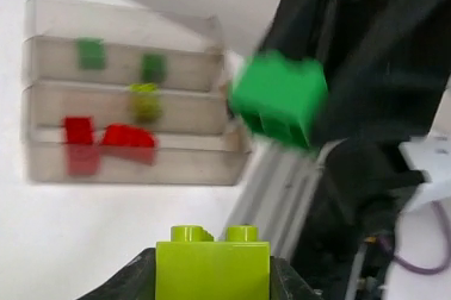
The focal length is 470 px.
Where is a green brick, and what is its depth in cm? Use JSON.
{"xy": [91, 48], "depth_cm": 54.0}
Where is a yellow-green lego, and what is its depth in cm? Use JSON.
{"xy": [204, 274], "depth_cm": 13.0}
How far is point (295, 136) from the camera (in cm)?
17.7
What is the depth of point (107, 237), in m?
0.46
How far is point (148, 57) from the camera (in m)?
0.57
